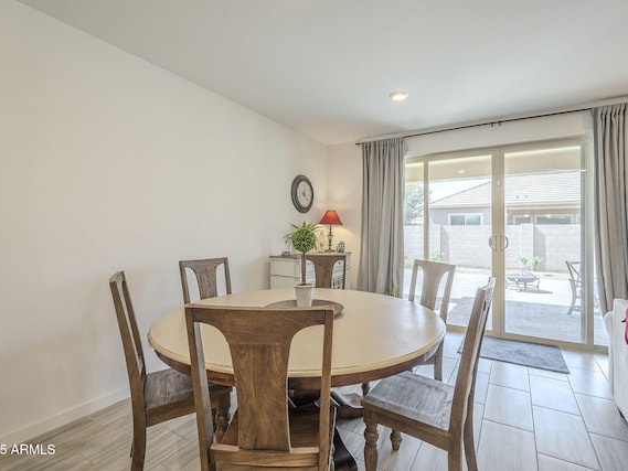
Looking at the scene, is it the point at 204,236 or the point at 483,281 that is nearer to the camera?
the point at 204,236

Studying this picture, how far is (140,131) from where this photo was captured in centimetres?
234

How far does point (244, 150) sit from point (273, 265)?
48.6 inches

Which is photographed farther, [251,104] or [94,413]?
[251,104]

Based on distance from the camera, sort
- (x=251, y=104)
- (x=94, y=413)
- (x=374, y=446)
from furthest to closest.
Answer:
(x=251, y=104) > (x=94, y=413) > (x=374, y=446)

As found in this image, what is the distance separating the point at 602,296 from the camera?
8.93 feet

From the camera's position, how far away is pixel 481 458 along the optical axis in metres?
1.59

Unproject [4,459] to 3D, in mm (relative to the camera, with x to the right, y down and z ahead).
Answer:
(-1585, 1153, 1683)

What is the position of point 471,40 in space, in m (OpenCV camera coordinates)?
(1.03, -1.27, 1.98)

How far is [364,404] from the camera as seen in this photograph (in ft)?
4.50

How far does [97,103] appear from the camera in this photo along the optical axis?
211cm

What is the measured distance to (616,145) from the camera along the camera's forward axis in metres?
2.70

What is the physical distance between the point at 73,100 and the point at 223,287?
5.72 feet

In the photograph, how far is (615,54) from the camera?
2065mm

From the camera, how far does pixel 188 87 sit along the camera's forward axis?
8.73ft

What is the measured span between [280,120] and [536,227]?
3.04 metres

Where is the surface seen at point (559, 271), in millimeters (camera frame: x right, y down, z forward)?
(2579, 383, 3151)

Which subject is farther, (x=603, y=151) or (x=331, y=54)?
(x=603, y=151)

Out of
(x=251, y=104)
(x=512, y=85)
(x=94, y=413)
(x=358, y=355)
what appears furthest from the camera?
(x=251, y=104)

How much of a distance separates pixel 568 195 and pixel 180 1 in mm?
3738

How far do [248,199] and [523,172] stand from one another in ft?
9.77

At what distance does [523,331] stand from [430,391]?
2.59 m

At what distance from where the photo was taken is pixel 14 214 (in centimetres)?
180
